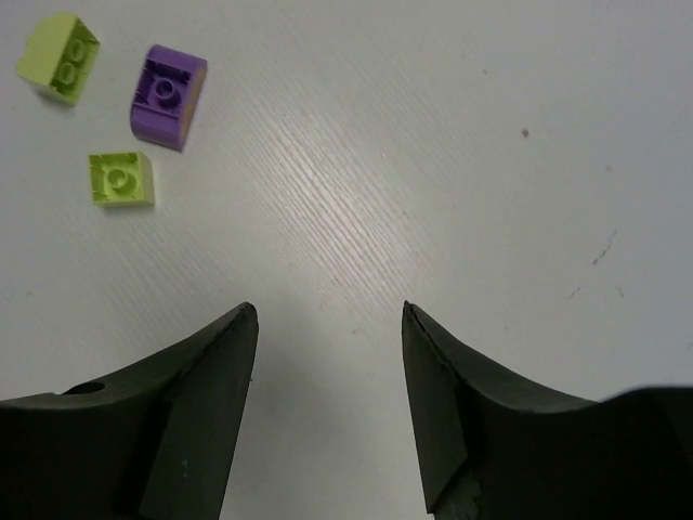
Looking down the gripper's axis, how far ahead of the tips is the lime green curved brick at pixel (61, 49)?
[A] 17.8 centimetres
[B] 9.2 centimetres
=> [A] 17.8 centimetres
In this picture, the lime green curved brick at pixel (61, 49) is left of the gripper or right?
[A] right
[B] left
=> [B] left
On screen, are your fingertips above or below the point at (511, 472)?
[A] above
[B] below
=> [A] above
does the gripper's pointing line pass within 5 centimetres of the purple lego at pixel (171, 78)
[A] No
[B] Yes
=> [A] No
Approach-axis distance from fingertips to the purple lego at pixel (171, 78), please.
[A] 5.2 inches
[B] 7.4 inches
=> [B] 7.4 inches
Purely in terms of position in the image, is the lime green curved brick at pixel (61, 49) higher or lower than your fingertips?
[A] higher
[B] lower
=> [A] higher
